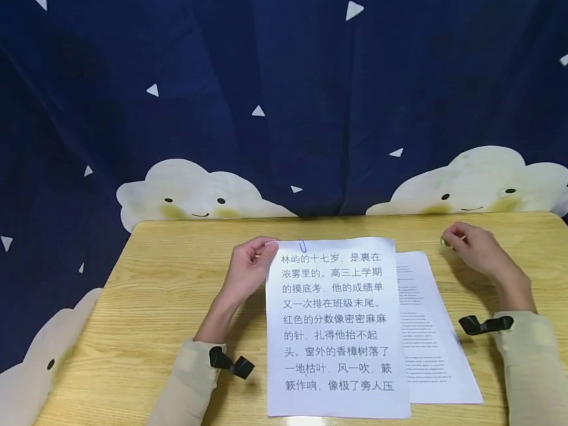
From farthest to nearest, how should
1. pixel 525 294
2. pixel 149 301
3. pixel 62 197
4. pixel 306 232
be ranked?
pixel 306 232 > pixel 149 301 > pixel 62 197 > pixel 525 294

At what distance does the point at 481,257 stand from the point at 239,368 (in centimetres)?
42.1

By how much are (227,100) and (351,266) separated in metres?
0.37

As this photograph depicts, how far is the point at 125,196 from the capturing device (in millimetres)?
736

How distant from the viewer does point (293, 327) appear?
50.9 cm

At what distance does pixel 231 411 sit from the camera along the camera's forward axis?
49.6 centimetres

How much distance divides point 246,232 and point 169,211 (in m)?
0.20

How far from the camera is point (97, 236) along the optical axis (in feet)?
2.13

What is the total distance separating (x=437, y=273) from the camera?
2.102 feet

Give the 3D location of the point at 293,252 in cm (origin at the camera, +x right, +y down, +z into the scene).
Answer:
(1.6, 7.3, 53.7)

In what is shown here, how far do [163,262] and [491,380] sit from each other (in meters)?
0.65

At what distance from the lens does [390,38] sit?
17.05 inches

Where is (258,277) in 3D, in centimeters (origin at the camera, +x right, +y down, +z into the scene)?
(-4.1, 11.2, 50.2)

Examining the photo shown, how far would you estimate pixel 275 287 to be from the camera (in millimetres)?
520

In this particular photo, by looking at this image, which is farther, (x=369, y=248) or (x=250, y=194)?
(x=250, y=194)

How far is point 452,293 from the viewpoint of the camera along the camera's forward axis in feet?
1.99

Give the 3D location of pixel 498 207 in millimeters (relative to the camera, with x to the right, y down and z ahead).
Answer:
(471, -13, 721)

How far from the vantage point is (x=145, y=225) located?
2.619ft

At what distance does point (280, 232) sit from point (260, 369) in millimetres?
327

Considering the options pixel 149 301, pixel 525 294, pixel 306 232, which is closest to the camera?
pixel 525 294

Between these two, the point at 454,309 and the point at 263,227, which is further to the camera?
the point at 263,227

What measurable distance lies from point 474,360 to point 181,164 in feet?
2.14

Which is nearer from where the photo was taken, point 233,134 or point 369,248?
point 369,248
